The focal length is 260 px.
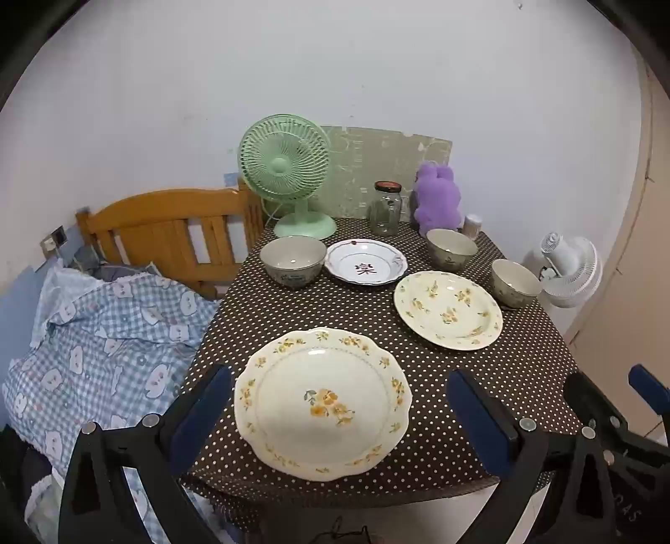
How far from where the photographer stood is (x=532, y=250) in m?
0.802

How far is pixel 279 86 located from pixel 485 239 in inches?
29.92

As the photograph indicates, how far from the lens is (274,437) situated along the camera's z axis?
9.98 inches

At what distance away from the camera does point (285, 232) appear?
2.129ft

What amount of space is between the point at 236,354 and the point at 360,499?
0.871 feet

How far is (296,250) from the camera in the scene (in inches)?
19.96

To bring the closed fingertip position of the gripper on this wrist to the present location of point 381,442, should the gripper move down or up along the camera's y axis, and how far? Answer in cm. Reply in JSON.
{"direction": "down", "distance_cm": 13.0}

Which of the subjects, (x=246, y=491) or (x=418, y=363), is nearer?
(x=246, y=491)

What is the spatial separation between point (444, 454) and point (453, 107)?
31.28 inches

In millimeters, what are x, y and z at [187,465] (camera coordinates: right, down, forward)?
(-50, 58, 60)

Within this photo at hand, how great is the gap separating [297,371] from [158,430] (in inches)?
11.04

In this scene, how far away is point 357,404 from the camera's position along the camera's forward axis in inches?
11.70

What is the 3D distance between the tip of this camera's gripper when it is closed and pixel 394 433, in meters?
0.179

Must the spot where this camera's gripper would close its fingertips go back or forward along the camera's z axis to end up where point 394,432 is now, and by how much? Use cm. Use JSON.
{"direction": "forward", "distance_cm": 11.7}

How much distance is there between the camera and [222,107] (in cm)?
53.9

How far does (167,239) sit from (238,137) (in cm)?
45.5

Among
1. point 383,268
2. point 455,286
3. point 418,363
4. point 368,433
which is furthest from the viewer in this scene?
point 383,268

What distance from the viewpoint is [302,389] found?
31.2 cm

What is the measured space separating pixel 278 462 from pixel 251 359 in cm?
14.1

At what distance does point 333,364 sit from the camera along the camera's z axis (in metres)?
0.340

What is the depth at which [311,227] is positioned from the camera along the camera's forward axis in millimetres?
661

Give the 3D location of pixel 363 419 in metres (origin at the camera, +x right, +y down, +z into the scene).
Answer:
(0.031, 0.153, 0.281)

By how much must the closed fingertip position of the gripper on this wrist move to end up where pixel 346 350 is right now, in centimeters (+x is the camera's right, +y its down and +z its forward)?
(1.2, 4.8, 21.8)

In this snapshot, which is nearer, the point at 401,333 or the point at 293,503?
the point at 293,503

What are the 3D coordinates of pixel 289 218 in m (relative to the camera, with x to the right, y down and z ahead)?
(-0.135, -0.204, 0.688)

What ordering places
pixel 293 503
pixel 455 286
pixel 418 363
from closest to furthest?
pixel 293 503 < pixel 418 363 < pixel 455 286

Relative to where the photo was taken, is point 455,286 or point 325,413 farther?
point 455,286
